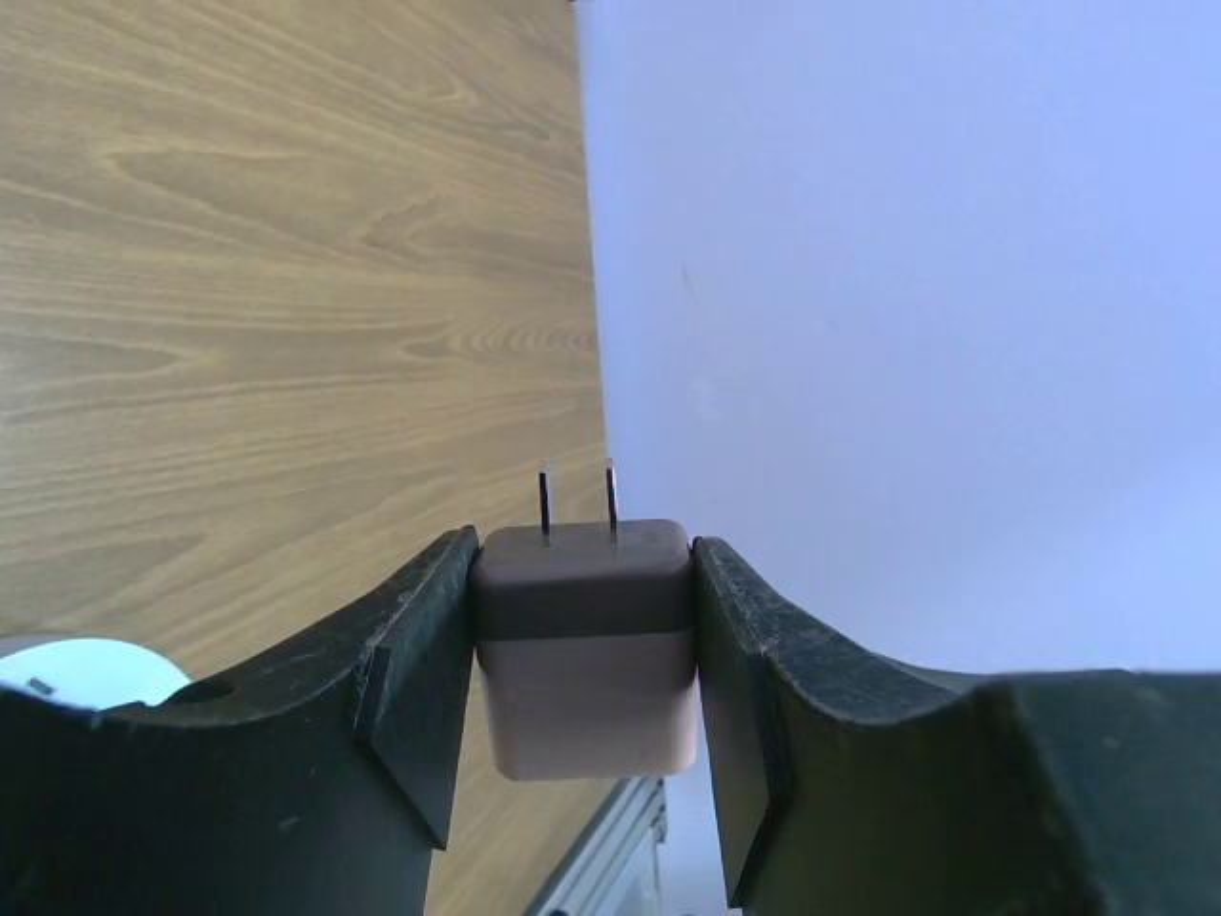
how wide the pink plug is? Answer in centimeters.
3.9 cm
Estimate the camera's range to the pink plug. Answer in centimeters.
13.3 cm
